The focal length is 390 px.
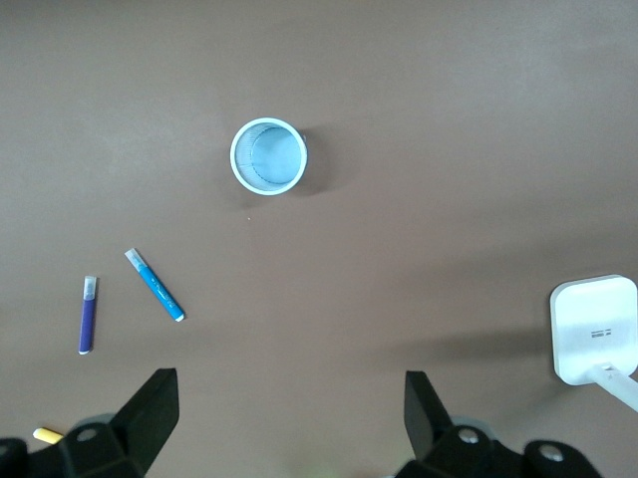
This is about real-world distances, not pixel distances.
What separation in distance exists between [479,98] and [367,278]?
0.297 metres

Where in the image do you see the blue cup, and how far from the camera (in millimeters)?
(267, 153), 541 millimeters

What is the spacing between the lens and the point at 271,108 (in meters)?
0.534

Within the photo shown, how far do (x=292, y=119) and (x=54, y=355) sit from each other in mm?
544

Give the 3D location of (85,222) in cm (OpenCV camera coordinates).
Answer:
(-35.7, -2.7, 57.9)

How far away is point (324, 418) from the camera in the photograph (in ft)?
2.083

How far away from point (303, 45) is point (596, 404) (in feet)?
2.324

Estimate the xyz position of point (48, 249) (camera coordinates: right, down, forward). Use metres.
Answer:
(-0.422, 0.014, 0.590)

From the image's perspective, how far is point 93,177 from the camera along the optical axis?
564mm

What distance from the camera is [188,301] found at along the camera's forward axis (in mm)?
600

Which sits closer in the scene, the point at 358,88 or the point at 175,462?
the point at 358,88

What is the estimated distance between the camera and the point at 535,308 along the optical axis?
1.910ft

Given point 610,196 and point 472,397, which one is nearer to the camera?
point 610,196

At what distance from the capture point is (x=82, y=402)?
0.646m

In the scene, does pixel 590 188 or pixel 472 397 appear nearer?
pixel 590 188

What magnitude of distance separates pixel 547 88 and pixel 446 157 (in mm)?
160

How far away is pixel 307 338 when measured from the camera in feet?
1.987

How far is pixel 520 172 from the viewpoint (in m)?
0.541
